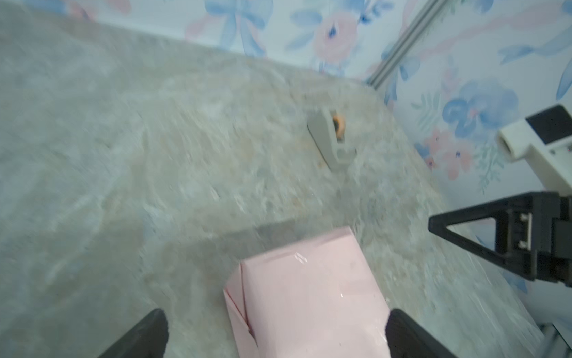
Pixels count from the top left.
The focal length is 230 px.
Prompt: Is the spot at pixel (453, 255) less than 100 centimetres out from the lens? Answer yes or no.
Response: yes

